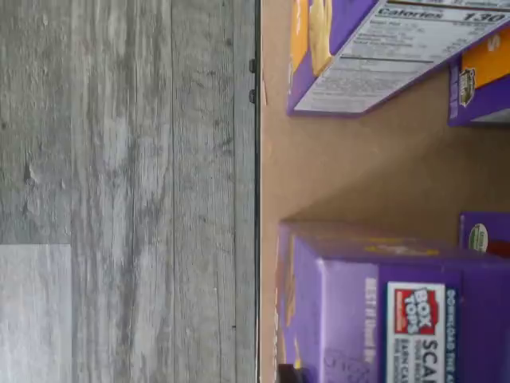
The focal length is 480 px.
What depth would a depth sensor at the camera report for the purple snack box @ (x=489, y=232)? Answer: 10.9 inches
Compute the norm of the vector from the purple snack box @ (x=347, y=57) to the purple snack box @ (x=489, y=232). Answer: 6.1 inches
